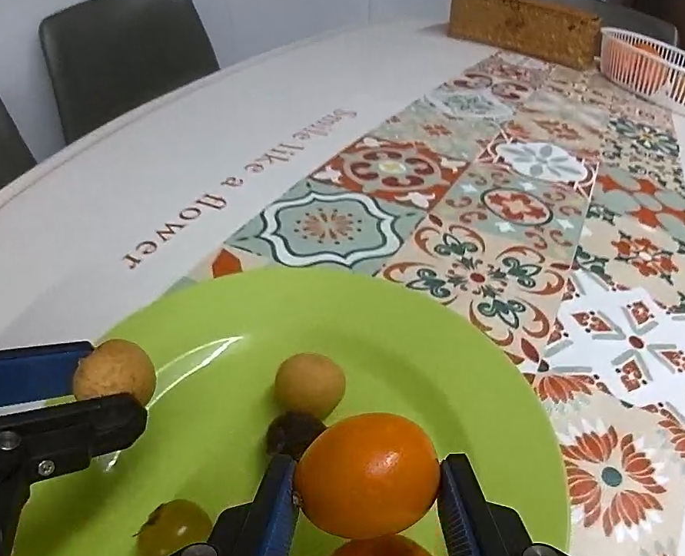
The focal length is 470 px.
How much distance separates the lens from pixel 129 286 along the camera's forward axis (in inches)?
10.55

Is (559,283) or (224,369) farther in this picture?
(559,283)

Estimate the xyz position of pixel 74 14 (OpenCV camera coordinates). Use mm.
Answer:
(-538, -548, 735)

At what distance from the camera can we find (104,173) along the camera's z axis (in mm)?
390

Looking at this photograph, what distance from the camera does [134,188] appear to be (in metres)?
0.361

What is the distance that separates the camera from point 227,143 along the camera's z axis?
41.1 cm

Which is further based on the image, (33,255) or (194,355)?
(33,255)

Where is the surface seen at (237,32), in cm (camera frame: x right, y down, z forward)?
(-29.6, -69.1, 117.7)

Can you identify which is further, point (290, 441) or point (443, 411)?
point (443, 411)

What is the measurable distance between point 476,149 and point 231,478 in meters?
0.335

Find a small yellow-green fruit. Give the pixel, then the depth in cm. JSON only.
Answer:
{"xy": [174, 529], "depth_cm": 13.2}

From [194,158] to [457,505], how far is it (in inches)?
14.65

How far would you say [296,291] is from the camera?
22.9cm

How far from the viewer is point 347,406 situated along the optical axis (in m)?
0.195

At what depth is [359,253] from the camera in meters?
0.284

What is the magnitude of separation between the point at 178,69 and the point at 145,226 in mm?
783

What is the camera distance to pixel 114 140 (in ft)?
1.470

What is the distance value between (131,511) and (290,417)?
0.078 m
